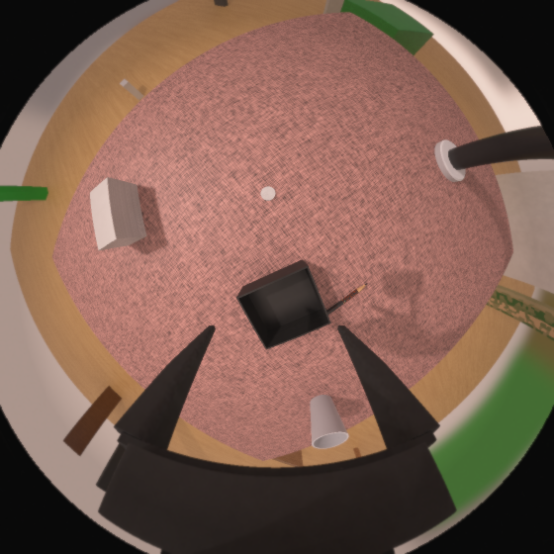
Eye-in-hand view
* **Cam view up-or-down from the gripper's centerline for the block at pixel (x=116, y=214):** up
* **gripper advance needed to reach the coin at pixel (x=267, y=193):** 15.0 cm
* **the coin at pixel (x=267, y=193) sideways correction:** left 1.2 cm
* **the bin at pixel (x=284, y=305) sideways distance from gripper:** right 1.2 cm
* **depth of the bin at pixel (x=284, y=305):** 28.6 cm
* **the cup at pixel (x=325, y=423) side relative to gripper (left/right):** right
